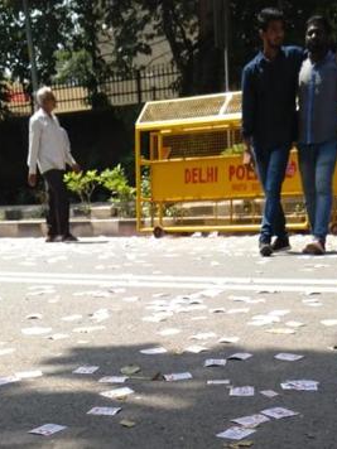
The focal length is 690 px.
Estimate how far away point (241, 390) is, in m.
2.714
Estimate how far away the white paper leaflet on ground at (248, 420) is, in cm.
241.2
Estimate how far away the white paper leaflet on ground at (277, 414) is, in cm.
246.5
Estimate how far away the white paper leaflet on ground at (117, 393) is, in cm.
277.7
